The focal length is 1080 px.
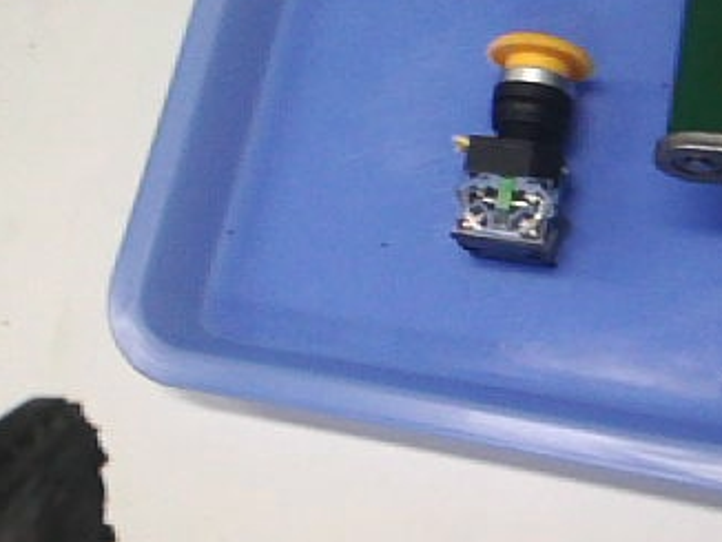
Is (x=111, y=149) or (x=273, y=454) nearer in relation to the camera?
(x=273, y=454)

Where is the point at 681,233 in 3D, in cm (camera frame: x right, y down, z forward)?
(11.1, -1.3, 36.8)

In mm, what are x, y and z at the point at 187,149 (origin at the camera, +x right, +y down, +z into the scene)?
(-67, -47, 423)

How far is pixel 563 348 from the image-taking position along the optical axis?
0.372 meters

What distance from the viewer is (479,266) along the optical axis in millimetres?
391

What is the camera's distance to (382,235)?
1.344 feet

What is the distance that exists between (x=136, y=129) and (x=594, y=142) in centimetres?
19.3

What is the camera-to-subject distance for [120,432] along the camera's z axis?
0.420m

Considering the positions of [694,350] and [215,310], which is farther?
[215,310]

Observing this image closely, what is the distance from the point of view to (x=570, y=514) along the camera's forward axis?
0.352 meters

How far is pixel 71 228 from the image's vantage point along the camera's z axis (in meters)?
0.457

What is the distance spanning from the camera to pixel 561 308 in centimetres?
37.6

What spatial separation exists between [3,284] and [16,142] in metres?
0.064

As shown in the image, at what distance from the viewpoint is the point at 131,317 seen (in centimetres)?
40.4

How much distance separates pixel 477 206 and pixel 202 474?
0.457 feet

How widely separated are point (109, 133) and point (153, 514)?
0.161 meters

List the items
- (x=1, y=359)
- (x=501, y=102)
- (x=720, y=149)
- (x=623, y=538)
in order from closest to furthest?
(x=720, y=149) → (x=623, y=538) → (x=501, y=102) → (x=1, y=359)

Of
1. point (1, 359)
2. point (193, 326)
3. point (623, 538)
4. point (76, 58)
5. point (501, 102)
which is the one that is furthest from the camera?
point (76, 58)

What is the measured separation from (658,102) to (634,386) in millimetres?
105

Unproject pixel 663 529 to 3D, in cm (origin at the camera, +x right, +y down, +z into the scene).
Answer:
(9.5, 8.1, 34.1)

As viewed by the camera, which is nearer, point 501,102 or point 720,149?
point 720,149

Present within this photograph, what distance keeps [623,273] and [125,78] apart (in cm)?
23.2

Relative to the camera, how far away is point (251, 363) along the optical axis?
38.3cm
